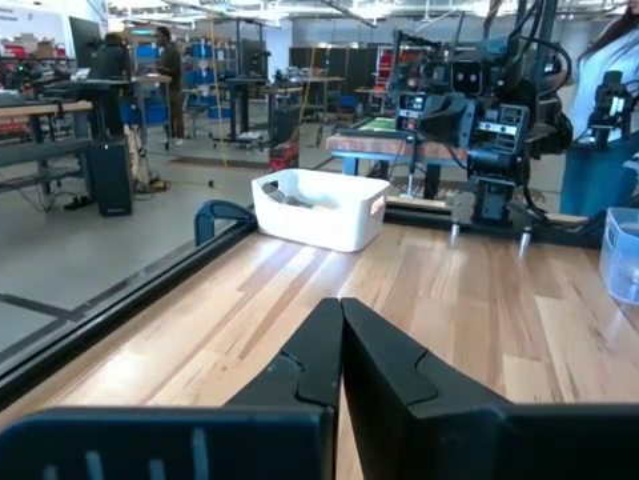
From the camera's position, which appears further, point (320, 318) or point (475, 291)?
point (475, 291)

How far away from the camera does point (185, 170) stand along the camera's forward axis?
4.966 meters

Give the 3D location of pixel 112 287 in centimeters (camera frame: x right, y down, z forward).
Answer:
(-115.7, 26.4, 235.5)

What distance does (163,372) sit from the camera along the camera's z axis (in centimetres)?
37.0

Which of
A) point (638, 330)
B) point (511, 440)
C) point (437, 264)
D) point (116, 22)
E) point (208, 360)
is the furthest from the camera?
point (116, 22)

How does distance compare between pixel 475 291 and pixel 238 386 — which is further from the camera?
pixel 475 291

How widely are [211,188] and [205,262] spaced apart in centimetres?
387.7

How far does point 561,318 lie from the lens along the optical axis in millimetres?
481

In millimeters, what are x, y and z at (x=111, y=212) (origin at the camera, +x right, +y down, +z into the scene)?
(-1734, -227, 3512)

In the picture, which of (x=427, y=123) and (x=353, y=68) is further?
(x=353, y=68)

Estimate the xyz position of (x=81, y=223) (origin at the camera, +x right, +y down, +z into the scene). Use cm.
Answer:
(-188.5, -13.2, 333.2)

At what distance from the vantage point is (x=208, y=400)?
34.1 cm

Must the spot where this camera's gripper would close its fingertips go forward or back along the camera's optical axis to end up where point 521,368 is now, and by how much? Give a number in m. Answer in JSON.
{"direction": "forward", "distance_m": 0.286}

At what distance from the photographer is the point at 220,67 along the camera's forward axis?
4827 millimetres

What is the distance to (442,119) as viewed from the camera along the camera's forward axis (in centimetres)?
53.9

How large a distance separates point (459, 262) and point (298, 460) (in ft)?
2.030

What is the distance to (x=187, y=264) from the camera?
54.4cm

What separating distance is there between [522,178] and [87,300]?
2.220 meters

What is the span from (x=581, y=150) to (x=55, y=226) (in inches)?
135.49

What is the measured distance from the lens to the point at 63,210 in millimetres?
3630

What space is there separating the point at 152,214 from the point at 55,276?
1226 mm

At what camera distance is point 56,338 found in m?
0.381

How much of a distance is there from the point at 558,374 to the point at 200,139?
545.0 cm

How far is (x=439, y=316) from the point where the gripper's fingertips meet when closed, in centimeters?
39.5

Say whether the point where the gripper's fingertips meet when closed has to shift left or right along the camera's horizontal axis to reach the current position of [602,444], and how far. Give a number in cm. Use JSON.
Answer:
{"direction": "right", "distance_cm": 1.8}

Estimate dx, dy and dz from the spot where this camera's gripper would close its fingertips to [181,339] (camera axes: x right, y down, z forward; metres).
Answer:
(-0.142, 0.078, 0.310)

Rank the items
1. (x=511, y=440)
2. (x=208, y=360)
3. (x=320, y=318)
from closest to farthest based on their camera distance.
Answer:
(x=511, y=440) < (x=320, y=318) < (x=208, y=360)
